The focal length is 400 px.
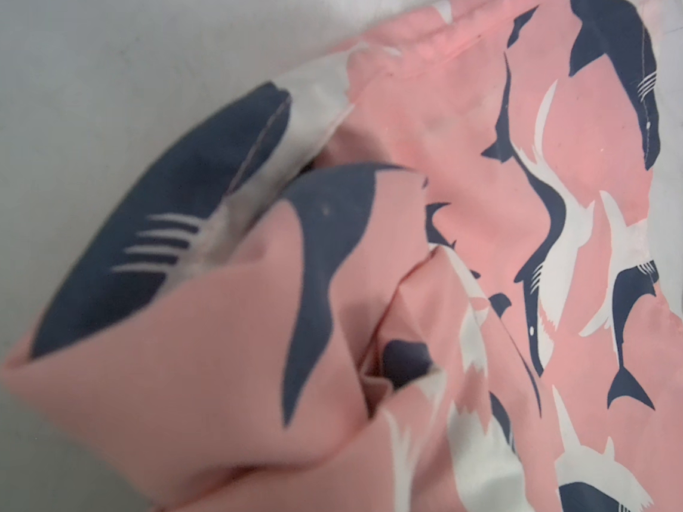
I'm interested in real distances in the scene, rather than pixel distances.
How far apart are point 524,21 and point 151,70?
0.440 feet

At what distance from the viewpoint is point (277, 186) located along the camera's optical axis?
0.077m

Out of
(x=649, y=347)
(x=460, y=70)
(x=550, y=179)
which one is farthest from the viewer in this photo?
(x=649, y=347)

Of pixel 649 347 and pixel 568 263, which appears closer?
pixel 568 263

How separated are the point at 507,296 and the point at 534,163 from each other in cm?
5.0

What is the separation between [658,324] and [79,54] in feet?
0.989

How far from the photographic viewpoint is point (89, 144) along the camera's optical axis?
0.076m

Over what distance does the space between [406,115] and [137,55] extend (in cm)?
6.4

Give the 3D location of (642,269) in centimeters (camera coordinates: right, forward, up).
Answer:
(17.7, 24.5, -0.8)

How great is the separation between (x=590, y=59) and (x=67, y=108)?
0.203m

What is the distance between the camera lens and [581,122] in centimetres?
18.6

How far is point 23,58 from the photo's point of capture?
0.227 feet

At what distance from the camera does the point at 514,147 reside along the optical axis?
0.148 metres

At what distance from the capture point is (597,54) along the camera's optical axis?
0.189m

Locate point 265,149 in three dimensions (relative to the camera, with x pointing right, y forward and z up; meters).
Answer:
(-0.014, 0.076, 0.019)

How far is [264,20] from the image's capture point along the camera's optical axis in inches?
3.95

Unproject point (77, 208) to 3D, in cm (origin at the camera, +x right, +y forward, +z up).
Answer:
(-5.1, 7.5, 0.8)

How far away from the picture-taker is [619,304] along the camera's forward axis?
0.743ft

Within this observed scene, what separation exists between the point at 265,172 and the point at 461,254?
0.249 ft

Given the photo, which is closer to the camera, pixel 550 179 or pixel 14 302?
pixel 14 302

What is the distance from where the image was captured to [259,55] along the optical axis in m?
0.099

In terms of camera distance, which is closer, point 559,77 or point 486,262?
point 486,262

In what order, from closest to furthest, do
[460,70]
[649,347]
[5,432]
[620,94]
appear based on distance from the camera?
[5,432] < [460,70] < [620,94] < [649,347]
